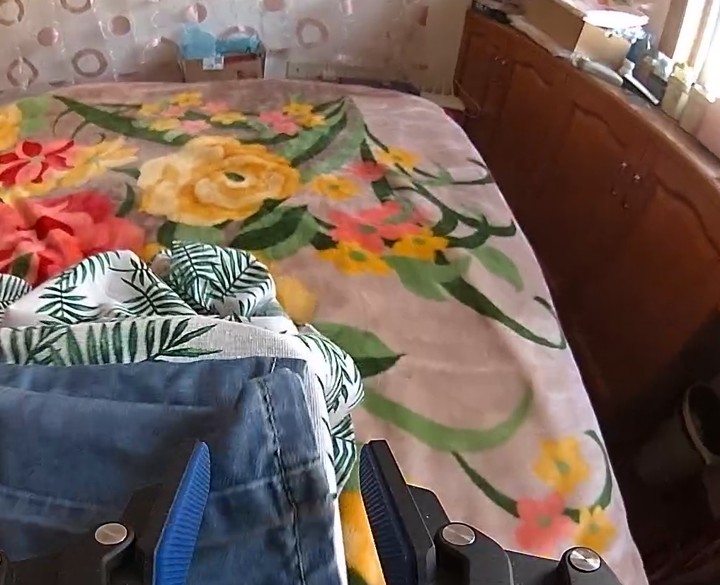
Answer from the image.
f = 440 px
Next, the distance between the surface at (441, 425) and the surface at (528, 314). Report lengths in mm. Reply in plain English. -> The 3D distance between the surface at (441, 425) and the surface at (528, 314) comes to 238 mm.
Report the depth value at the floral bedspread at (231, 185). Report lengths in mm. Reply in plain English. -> In this image, the depth of the floral bedspread at (231, 185) is roughly 684 mm.
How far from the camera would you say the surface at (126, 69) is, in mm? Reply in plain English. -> The surface at (126, 69) sits 1391 mm from the camera.
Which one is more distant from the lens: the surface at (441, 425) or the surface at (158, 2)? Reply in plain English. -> From the camera's viewpoint, the farther of the surface at (441, 425) and the surface at (158, 2) is the surface at (158, 2).
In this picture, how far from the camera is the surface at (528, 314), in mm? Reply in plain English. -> The camera sees the surface at (528, 314) at a depth of 579 mm.
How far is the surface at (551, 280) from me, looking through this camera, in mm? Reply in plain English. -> The depth of the surface at (551, 280) is 1222 mm.
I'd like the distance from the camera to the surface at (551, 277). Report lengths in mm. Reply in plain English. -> From the lens, the surface at (551, 277) is about 1228 mm away.
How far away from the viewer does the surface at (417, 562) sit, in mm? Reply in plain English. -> The z-distance from the camera to the surface at (417, 562) is 70 mm.
